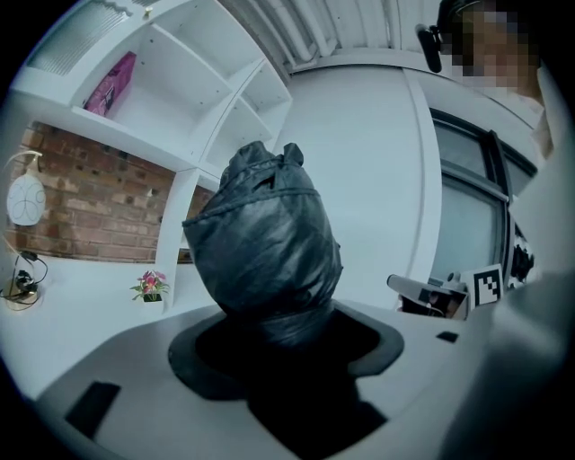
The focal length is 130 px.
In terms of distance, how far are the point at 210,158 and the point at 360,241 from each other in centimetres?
85.4

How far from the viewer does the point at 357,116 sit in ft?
2.143

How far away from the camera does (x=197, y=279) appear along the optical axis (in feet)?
2.112

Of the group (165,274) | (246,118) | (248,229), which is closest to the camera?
(248,229)

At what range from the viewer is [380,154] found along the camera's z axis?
1.893 feet

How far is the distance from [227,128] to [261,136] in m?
0.195

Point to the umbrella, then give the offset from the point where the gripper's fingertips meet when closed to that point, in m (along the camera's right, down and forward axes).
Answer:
[265,242], offset (-0.019, -0.047, -0.041)

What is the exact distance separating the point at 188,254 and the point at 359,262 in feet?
3.073

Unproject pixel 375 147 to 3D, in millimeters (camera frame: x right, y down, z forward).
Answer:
(475, -447, 590)

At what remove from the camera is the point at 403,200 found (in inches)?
20.06

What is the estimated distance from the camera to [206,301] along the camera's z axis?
51.5 centimetres

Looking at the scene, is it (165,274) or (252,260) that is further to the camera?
(165,274)

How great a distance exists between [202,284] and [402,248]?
0.992 metres

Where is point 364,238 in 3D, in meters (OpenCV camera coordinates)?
(0.349, 0.037, 0.571)

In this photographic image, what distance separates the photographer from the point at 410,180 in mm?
501

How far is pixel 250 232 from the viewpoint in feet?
0.222

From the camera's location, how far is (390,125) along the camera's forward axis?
55.8 centimetres

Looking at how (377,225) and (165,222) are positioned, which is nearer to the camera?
(165,222)
